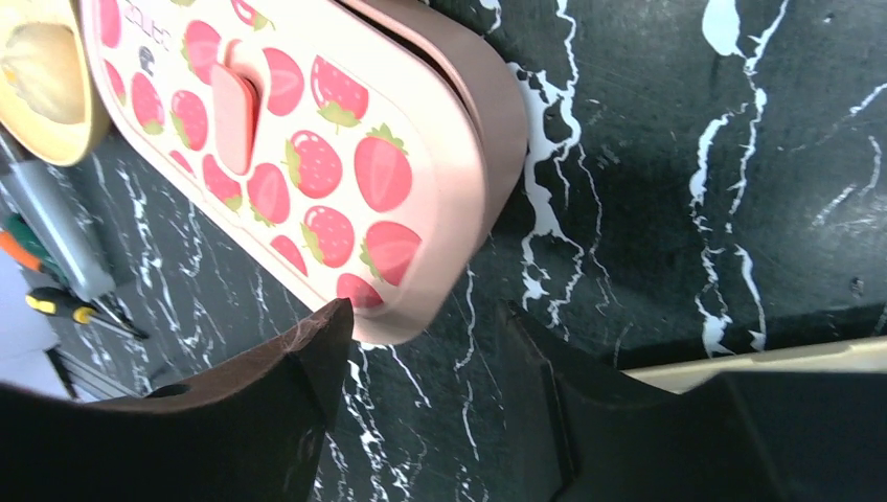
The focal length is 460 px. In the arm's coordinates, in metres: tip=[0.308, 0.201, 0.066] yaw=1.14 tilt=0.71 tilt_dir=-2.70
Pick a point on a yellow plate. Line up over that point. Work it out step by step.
Yellow plate: at (60, 143)
Going straight down, the gripper lands at: (420, 309)
Offset right in the image ≈ -0.325 m
Offset up in the image ≈ 0.017 m
Image right, in the arm's axes = (cos(yaw), sin(yaw)) = (cos(1.14), sin(1.14)) = (0.418, 0.909)
Image up, in the arm's axes = (-sin(yaw), cos(yaw)) = (-0.909, 0.418)
Move = offset right × image right + offset up × image up = -0.325 × (0.418, 0.909) + 0.017 × (-0.909, 0.418) = (-0.151, -0.288) m
Goal = tip + move = (0.308, 0.201) + (-0.151, -0.288) = (0.157, -0.087) m
Length of the move = √((-0.151)² + (-0.288)²) = 0.325 m
Lined up to begin with (within 0.02 m)? 0.325 ≥ 0.02, so no
